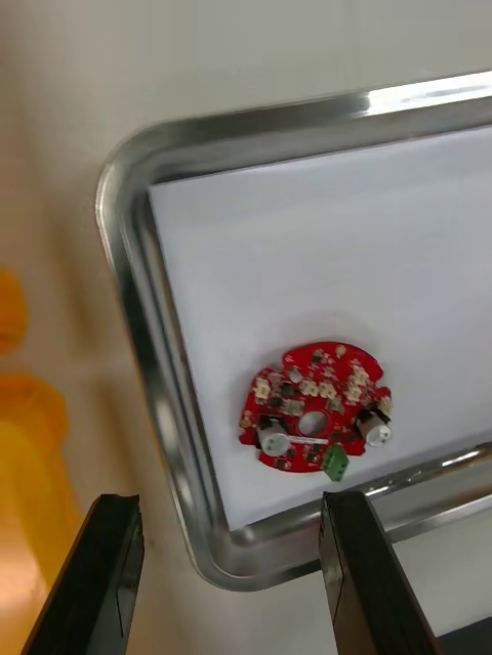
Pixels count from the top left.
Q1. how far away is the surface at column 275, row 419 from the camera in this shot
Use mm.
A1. about 234 mm

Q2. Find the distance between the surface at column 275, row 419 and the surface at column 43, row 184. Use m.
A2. about 0.175 m

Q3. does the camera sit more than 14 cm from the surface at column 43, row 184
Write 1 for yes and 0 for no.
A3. 1

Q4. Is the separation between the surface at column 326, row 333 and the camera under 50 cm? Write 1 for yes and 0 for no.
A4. 1

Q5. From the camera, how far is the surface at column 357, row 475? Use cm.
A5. about 26.7 cm

